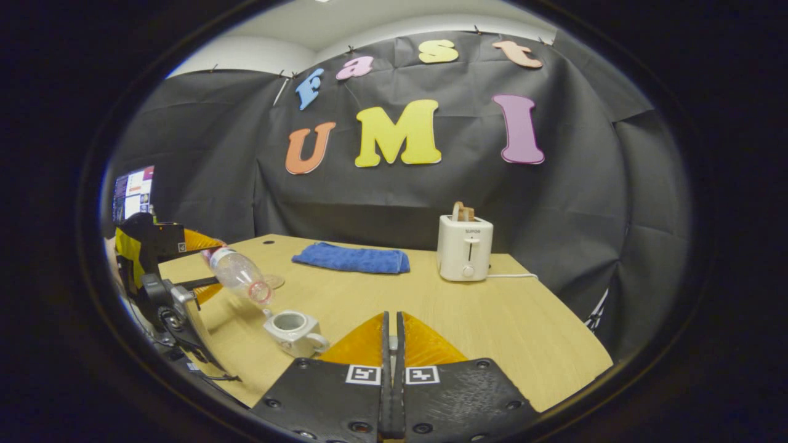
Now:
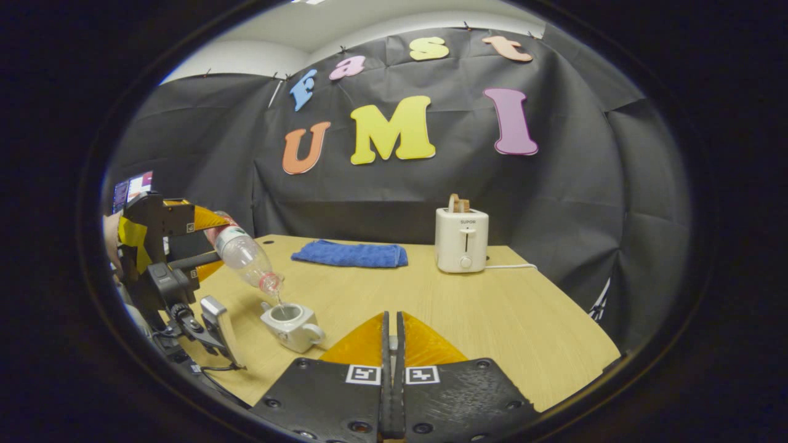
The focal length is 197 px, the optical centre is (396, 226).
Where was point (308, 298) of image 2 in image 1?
[309, 303]
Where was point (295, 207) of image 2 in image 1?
[297, 207]
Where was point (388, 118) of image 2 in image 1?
[394, 121]
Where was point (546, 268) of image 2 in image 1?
[546, 278]
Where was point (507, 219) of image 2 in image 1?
[510, 228]
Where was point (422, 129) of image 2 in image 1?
[428, 134]
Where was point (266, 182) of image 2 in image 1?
[268, 181]
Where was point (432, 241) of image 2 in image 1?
[434, 248]
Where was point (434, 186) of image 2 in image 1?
[438, 192]
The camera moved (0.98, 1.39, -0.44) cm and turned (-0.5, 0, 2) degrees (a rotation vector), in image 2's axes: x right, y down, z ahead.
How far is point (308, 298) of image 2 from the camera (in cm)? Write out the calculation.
In image 1: (309, 303)
Lens distortion: too large to triangulate
Depth ≈ 33.4 cm
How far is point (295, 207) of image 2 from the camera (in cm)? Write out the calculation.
In image 1: (297, 207)
Lens distortion: too large to triangulate
Depth ≈ 89.1 cm
